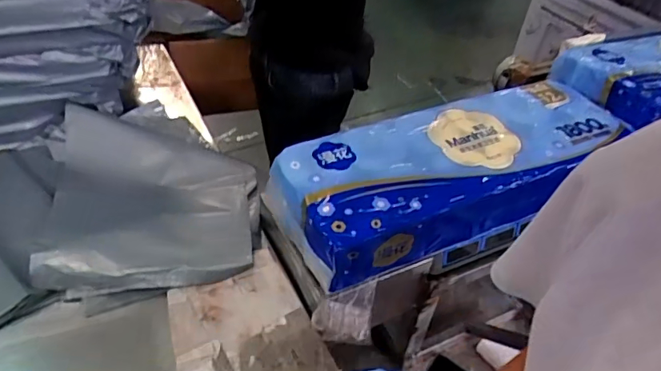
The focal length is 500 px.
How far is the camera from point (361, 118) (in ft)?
9.048

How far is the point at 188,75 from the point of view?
4.961ft

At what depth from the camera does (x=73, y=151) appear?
0.919 metres

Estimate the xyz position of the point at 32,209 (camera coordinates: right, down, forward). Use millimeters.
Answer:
(-517, 41, 863)

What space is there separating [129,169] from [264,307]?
39.6cm

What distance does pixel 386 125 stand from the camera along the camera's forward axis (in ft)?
2.698

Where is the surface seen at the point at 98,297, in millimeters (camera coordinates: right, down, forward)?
(-354, 171, 758)

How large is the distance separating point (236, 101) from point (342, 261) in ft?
3.535

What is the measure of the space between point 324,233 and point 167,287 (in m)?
0.294

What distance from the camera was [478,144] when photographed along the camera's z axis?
812 millimetres

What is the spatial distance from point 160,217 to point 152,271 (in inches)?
4.14

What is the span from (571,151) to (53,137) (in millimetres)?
977

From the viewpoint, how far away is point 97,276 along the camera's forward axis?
2.496 feet

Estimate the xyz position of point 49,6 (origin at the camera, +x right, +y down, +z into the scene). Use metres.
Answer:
(-0.459, -0.292, 0.812)

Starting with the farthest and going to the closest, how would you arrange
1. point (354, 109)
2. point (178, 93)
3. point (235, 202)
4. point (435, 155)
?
point (354, 109), point (178, 93), point (235, 202), point (435, 155)

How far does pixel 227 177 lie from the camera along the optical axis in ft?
3.156

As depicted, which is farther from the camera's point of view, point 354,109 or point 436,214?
point 354,109

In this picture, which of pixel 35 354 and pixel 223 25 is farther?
pixel 223 25

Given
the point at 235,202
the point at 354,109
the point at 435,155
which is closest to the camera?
the point at 435,155

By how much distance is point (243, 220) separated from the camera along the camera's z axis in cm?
85.7

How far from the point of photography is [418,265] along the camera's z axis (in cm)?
79.0

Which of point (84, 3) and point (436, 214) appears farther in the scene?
point (84, 3)

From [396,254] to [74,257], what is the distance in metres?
0.487
